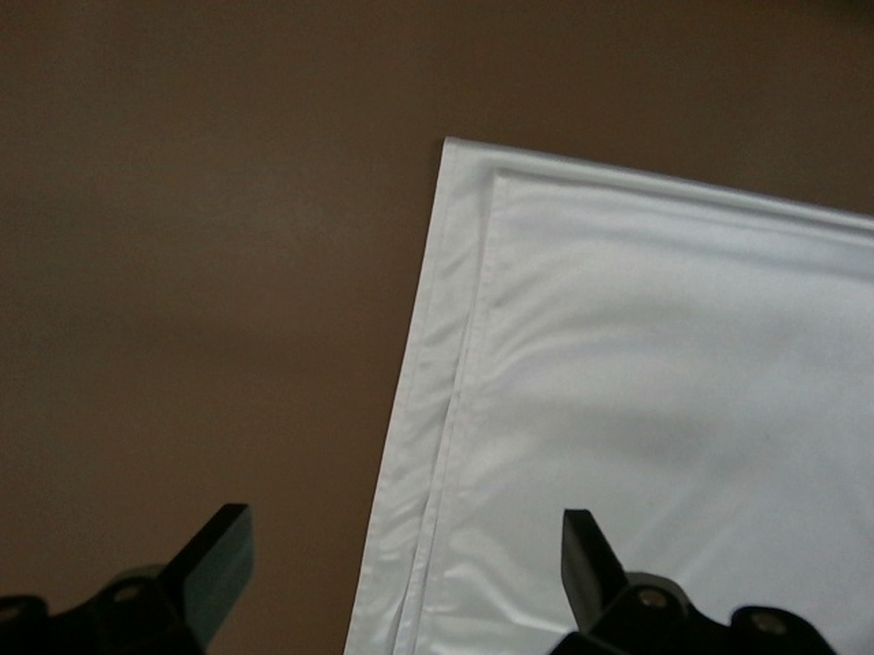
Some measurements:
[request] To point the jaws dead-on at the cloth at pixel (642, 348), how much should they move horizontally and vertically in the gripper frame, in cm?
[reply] The gripper should go 16.2 cm right and 3.0 cm up.
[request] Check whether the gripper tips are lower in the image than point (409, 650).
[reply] No.
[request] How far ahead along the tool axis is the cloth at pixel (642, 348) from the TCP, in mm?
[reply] 238 mm more.
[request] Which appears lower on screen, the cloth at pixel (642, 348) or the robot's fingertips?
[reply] The robot's fingertips are lower in the picture.
